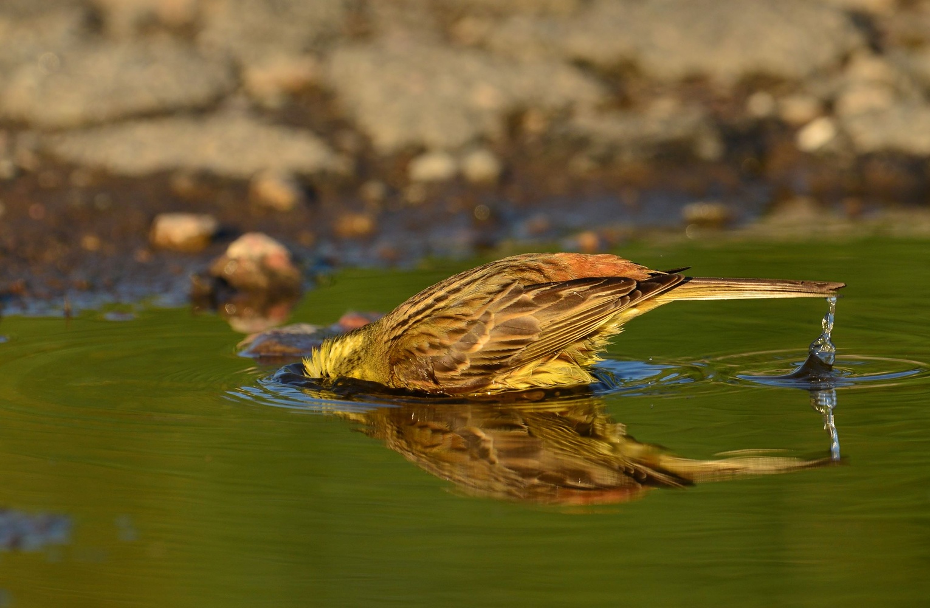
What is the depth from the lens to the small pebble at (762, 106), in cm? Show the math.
Edges: (746, 104), (776, 104)
Physical size parallel to the image plane ≈ 25.9 cm
Size in pixels = 776 − 746 = 30 px
Focal length ≈ 1330 px
Distance = focal length × physical size / size in pixels = 1330 × 25.9 / 30 = 1148.2 cm
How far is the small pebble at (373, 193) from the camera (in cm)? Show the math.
Edges: (358, 191), (388, 191)
Physical size parallel to the image plane ≈ 22.5 cm
Size in pixels = 388 − 358 = 30 px
Distance = focal length × physical size / size in pixels = 1330 × 22.5 / 30 = 997.5 cm
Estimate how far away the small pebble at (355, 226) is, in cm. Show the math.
Edges: (334, 224), (376, 224)
Physical size parallel to the image plane ≈ 30.4 cm
Size in pixels = 376 − 334 = 42 px
Distance = focal length × physical size / size in pixels = 1330 × 30.4 / 42 = 962.7 cm
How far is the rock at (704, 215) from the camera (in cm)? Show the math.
Edges: (681, 213), (733, 213)
Physical size parallel to the image plane ≈ 39.1 cm
Size in pixels = 733 − 681 = 52 px
Distance = focal length × physical size / size in pixels = 1330 × 39.1 / 52 = 1000.1 cm
